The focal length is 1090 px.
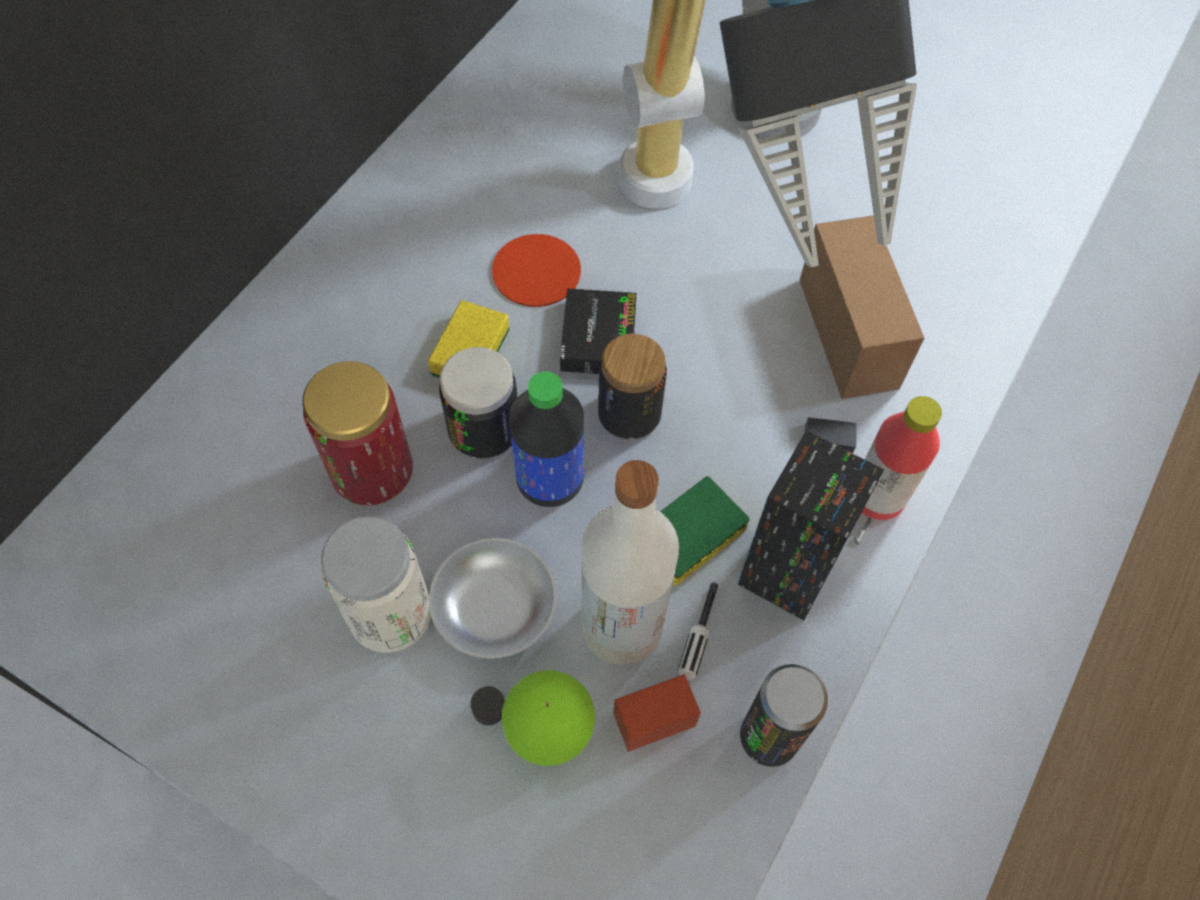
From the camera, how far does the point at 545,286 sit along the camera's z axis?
3.939ft

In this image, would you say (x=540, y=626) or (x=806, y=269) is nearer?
(x=540, y=626)

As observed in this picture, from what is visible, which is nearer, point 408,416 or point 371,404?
point 371,404

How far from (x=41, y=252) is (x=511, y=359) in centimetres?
45.1

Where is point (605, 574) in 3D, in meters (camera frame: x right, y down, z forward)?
(0.004, 0.095, 0.836)

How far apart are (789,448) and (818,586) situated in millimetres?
202

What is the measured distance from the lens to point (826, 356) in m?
1.166

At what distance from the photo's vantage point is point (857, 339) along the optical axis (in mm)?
1066

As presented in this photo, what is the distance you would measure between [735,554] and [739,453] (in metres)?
0.111

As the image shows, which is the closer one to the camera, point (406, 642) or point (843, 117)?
point (406, 642)

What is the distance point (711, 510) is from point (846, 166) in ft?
1.643

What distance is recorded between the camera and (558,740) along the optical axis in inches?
35.59

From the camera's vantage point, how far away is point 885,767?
1.599 meters

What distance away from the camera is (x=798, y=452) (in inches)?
35.20

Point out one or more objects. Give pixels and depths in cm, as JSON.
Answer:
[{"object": "sponge", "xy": [469, 333], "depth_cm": 114.1}, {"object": "bottle", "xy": [903, 456], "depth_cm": 97.1}]

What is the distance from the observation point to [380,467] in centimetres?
101.3

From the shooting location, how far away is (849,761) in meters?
1.602

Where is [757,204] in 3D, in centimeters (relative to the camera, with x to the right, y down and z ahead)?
(18.2, -28.4, 126.7)
